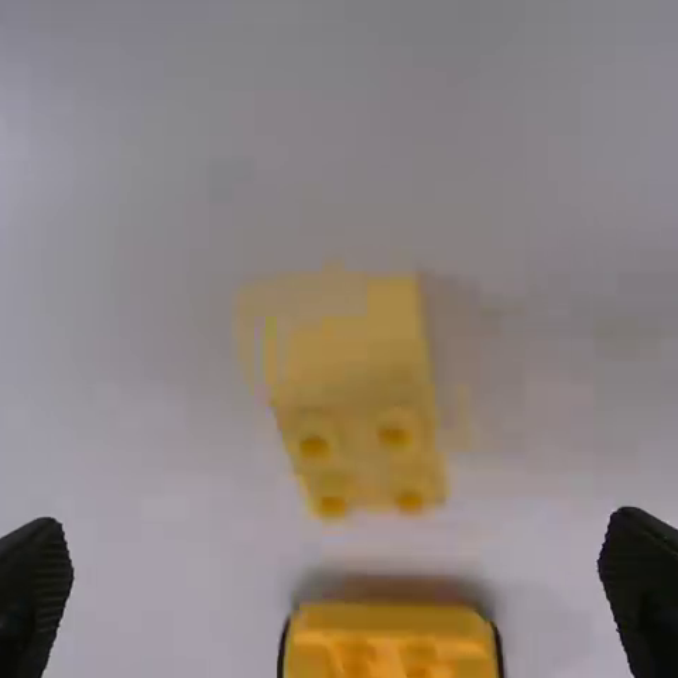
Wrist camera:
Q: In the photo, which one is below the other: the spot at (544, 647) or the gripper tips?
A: The spot at (544, 647) appears below the gripper tips in the photo.
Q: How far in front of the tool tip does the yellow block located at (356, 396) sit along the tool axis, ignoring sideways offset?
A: In the gripper's forward direction, the gap from the tips to the yellow block located at (356, 396) measures 2.1 cm.
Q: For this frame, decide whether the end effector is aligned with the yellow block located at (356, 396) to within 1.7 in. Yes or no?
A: Yes
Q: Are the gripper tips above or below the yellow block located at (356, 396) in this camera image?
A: In the camera image, the gripper tips are below the yellow block located at (356, 396).
